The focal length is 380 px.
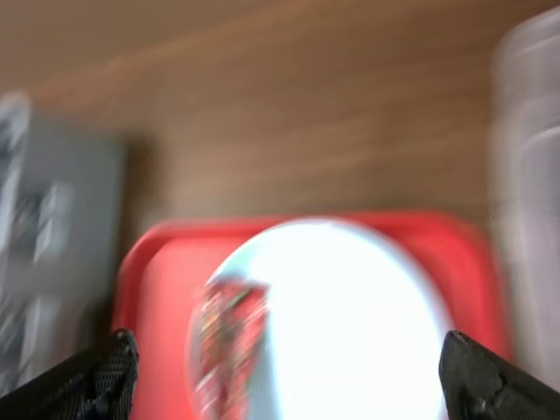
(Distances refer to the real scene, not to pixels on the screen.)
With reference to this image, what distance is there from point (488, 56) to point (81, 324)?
15.83 inches

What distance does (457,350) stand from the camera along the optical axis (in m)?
0.08

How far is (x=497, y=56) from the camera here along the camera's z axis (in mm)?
276

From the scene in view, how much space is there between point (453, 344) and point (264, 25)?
13.81 inches

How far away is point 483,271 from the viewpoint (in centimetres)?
24.2

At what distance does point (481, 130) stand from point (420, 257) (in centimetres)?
10.3

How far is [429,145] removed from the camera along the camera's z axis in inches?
11.12

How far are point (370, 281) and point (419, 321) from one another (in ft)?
0.14

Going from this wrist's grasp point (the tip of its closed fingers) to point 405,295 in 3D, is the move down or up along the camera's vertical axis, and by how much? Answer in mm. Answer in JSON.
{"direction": "down", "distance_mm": 22}

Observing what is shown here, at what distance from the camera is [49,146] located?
32.6 centimetres

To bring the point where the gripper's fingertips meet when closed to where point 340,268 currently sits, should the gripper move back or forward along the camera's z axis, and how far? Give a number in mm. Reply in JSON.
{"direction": "forward", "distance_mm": 180}

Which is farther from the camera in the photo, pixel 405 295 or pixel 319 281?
pixel 319 281

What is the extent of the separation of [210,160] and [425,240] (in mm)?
203

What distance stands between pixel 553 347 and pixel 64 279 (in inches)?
14.51

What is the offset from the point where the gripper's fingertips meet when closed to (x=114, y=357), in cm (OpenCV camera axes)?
(-3.8, -0.2, -1.1)

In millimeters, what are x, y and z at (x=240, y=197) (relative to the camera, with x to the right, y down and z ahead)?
(-34, -11, 336)

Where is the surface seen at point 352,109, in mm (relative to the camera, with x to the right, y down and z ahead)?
(61, -84, 312)

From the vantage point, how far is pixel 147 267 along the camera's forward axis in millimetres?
354

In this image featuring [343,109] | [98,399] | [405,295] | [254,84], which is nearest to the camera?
[98,399]

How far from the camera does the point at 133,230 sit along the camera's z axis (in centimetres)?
37.3

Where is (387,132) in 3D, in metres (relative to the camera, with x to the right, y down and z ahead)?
(0.085, -0.061, 0.297)

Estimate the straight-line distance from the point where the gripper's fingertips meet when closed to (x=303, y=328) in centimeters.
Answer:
20.0

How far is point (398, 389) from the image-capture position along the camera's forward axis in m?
0.25

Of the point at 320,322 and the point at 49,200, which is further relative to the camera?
the point at 49,200

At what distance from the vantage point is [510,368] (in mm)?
70

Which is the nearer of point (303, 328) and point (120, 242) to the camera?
point (303, 328)

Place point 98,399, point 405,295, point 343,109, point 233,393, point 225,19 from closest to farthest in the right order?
point 98,399 < point 405,295 < point 233,393 < point 343,109 < point 225,19
